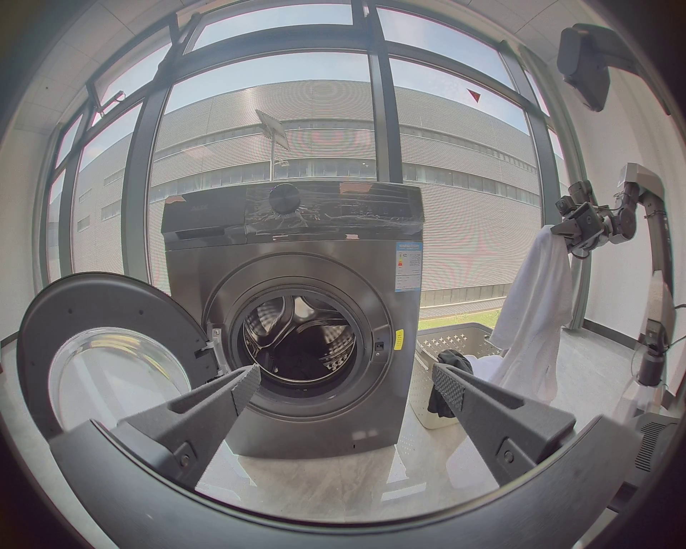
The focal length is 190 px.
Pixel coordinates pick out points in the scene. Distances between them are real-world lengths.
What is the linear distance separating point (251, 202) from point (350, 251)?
207 millimetres

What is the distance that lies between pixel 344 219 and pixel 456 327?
2.386ft

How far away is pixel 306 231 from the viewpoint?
0.321m

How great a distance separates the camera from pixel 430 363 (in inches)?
21.13

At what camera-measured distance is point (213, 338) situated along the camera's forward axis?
12.74 inches

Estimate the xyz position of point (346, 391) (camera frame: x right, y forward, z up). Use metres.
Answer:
(0.009, 0.387, -0.274)

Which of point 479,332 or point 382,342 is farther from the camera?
point 479,332

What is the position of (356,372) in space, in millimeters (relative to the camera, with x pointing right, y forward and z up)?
(31, 383, -220)

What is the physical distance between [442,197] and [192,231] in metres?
1.192

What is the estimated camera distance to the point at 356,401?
0.384 meters

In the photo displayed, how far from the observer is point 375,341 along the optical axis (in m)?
0.374

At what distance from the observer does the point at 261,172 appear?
90.1 cm

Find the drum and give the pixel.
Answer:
[296, 343]

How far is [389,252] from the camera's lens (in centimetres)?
35.2

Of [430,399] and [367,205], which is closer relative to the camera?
[367,205]

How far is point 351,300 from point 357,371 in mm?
168

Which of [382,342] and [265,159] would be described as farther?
[265,159]

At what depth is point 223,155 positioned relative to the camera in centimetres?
86.8
